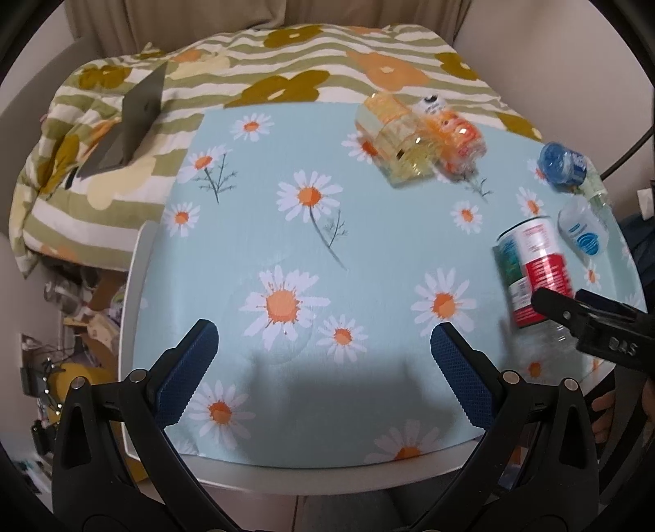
Question: Guess how far the striped flowered blanket at 287,61 is from the lens. Round it.
Answer: 0.67 m

Question: What depth would a depth sensor at the camera report for the surface at 294,112? Round it.
Answer: 0.28 m

Question: Of the two, the surface at 468,352 and the surface at 413,188, which one is farther back?
Answer: the surface at 413,188

Question: For this image, determine the depth of the surface at 453,158. Round it.
Answer: 0.22 m

Question: Measure how far the striped flowered blanket at 287,61 and the surface at 463,419 are from each other. Round it.
Answer: 0.97 m

Question: What is the distance between the surface at 541,243 and the surface at 294,112, measured point to point? Round it.
Answer: 0.31 m

